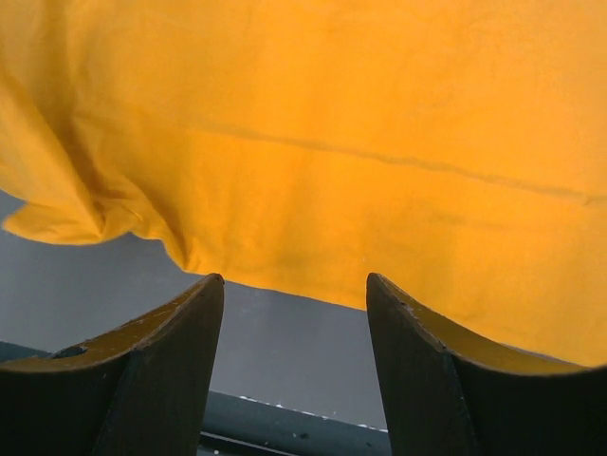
Ignoring sideways offset, the orange cloth near <304, 146> is ahead of the fingertips along the tool axis by 0.14 m.
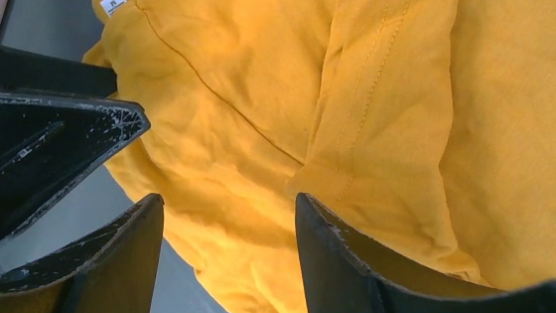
Ignoring sideways offset, the cloth near <351, 56> is ahead of the fingertips along the tool axis by 0.05 m.
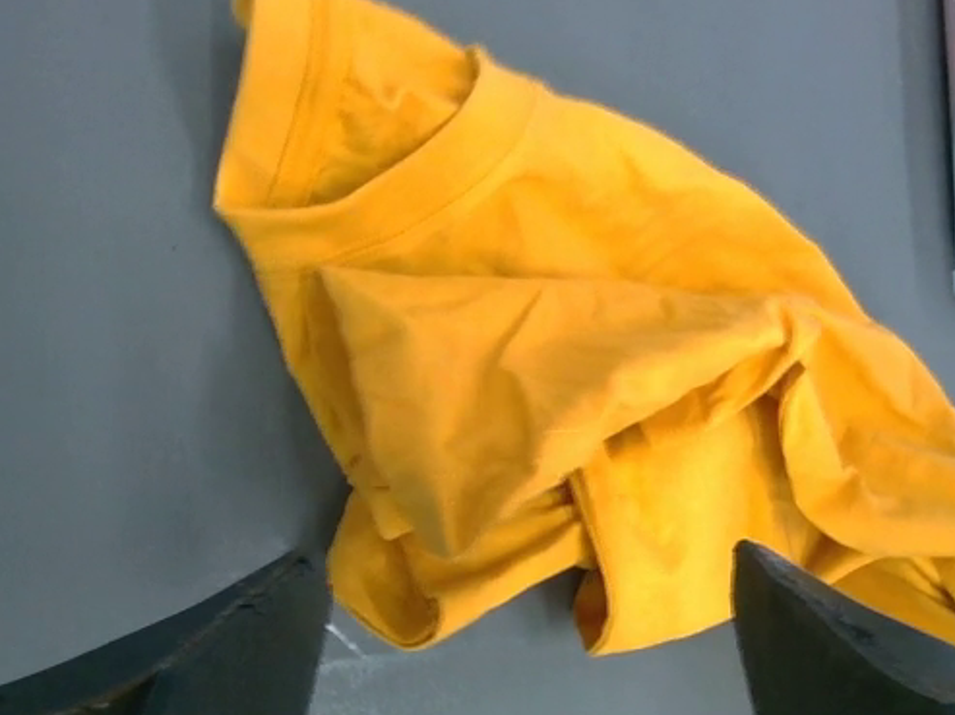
Ignoring sideways offset, the cloth near <570, 355> is ahead of the fingertips along the tool axis by 0.08 m.
